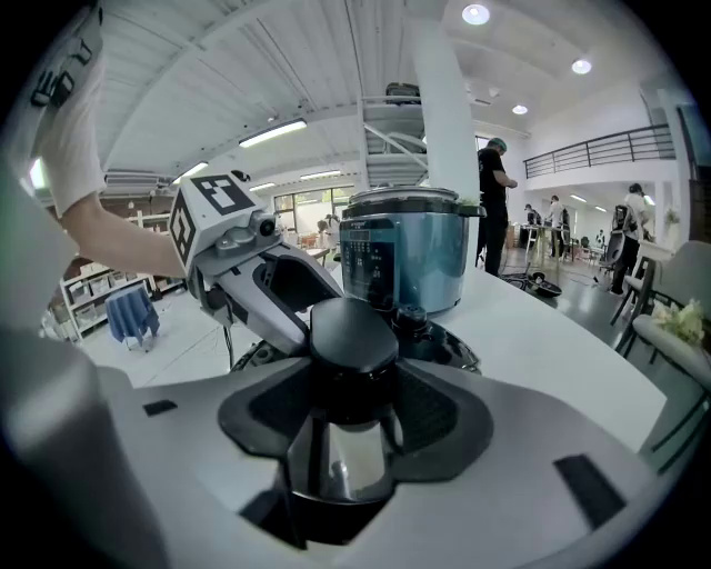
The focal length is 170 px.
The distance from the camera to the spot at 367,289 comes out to 0.255 metres.
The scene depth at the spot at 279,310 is 0.123 metres.
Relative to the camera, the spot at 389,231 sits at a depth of 0.213 metres.
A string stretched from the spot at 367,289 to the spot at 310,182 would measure 5.838 metres.
